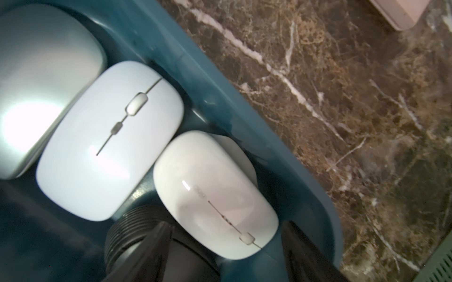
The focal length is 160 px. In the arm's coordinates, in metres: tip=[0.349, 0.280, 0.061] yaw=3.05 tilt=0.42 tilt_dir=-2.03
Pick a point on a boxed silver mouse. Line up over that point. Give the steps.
Boxed silver mouse: pixel (44, 73)
Going straight down, the gripper lands at: (222, 221)
Offset right in the picture ≈ -0.105 m
Offset up in the picture ≈ 0.088 m
Picture right, in the arm's axes = (cos(yaw), sin(yaw)) = (cos(3.05), sin(3.05)) = (-0.996, 0.091)
Picture up, in the arm's axes = (-sin(yaw), cos(yaw)) = (-0.091, -0.996)
Move = offset right * picture right + offset up * picture up = -0.105 * (-0.996, 0.091) + 0.088 * (-0.091, -0.996) = (0.097, -0.097) m
Goal = tip + move = (0.349, 0.280) + (0.097, -0.097) = (0.446, 0.183) m
Distance to move = sqrt(0.097^2 + (-0.097)^2) = 0.137 m
Lined up already (within 0.02 m)? 0.137 >= 0.02, so no
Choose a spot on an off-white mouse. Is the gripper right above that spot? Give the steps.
Off-white mouse: pixel (215, 195)
Going straight down, the gripper lands at: (222, 221)
Offset right in the picture ≈ -0.005 m
Offset up in the picture ≈ 0.017 m
Picture right, in the arm's axes = (cos(yaw), sin(yaw)) = (cos(3.05), sin(3.05)) = (-0.996, 0.091)
Picture up, in the arm's axes = (-sin(yaw), cos(yaw)) = (-0.091, -0.996)
Move = offset right * picture right + offset up * picture up = -0.005 * (-0.996, 0.091) + 0.017 * (-0.091, -0.996) = (0.003, -0.017) m
Goal = tip + move = (0.349, 0.280) + (0.003, -0.017) = (0.352, 0.263) m
Distance to move = sqrt(0.003^2 + (-0.017)^2) = 0.017 m
Lined up (within 0.02 m)? 0.017 < 0.02, so yes
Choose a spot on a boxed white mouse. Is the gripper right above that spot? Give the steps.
Boxed white mouse: pixel (110, 142)
Going straight down, the gripper lands at: (222, 221)
Offset right in the picture ≈ -0.071 m
Offset up in the picture ≈ 0.050 m
Picture right, in the arm's axes = (cos(yaw), sin(yaw)) = (cos(3.05), sin(3.05)) = (-0.996, 0.091)
Picture up, in the arm's axes = (-sin(yaw), cos(yaw)) = (-0.091, -0.996)
Move = offset right * picture right + offset up * picture up = -0.071 * (-0.996, 0.091) + 0.050 * (-0.091, -0.996) = (0.066, -0.056) m
Goal = tip + move = (0.349, 0.280) + (0.066, -0.056) = (0.415, 0.224) m
Distance to move = sqrt(0.066^2 + (-0.056)^2) = 0.087 m
Lined up (within 0.02 m)? 0.087 >= 0.02, so no
